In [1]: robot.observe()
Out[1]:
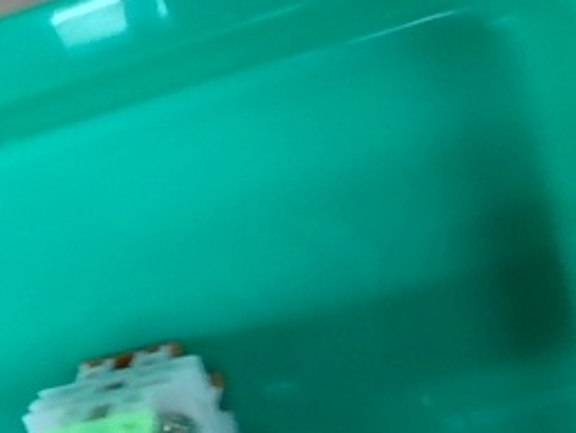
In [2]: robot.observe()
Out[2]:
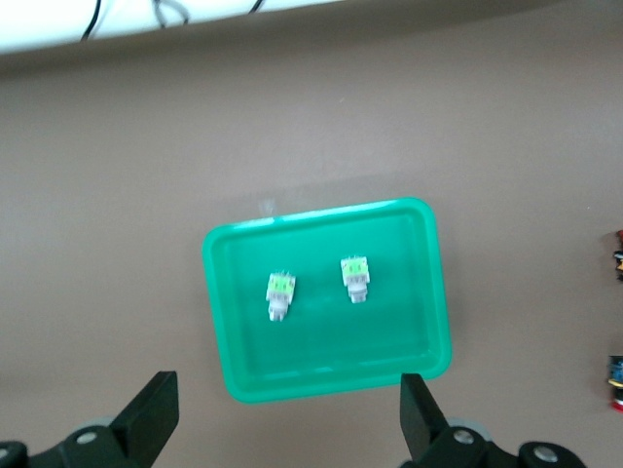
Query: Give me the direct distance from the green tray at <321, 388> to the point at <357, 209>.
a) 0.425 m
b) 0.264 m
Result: b)
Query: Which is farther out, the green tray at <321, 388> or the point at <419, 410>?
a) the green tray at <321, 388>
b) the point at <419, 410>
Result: a)
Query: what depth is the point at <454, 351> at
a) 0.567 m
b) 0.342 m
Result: a)
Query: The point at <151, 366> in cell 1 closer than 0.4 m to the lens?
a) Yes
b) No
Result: a)
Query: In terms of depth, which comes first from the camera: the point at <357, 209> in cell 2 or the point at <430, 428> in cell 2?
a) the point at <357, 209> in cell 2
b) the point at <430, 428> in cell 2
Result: b)
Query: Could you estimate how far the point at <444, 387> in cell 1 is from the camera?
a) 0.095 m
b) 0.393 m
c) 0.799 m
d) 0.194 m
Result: d)
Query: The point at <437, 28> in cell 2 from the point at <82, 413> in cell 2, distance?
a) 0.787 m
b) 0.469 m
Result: a)
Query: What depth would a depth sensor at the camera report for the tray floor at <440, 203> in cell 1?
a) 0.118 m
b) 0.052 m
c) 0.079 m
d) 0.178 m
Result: d)
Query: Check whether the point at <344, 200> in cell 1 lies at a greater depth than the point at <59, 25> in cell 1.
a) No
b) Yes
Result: b)
